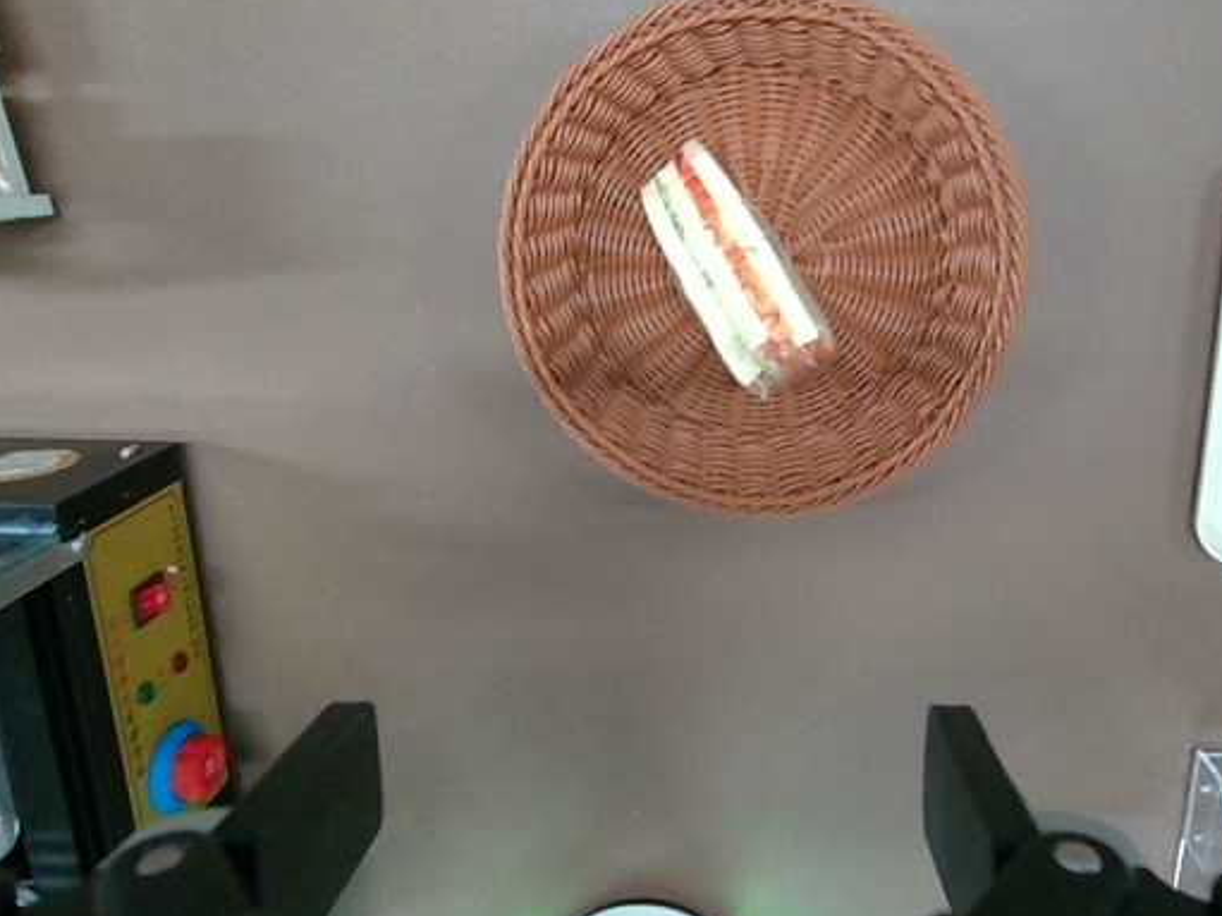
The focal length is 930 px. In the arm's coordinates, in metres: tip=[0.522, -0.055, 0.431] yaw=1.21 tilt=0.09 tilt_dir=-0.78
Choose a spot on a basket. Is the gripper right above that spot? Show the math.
Basket: at (842, 123)
Going straight down, the gripper lands at: (729, 336)
Error right in the image ≈ 0.066 m
Error up in the image ≈ 0.126 m
Image right, in the arm's axes = (cos(yaw), sin(yaw)) = (cos(1.21), sin(1.21)) = (0.353, 0.936)
Image up, in the arm's axes = (-sin(yaw), cos(yaw)) = (-0.936, 0.353)
Move = error right × image right + error up × image up = 0.066 × (0.353, 0.936) + 0.126 × (-0.936, 0.353) = (-0.095, 0.106) m
Goal = tip + move = (0.522, -0.055) + (-0.095, 0.106) = (0.427, 0.051) m
Length of the move = √((-0.095)² + 0.106²) = 0.142 m
Lined up (within 0.02 m)? 0.142 ≥ 0.02, so no
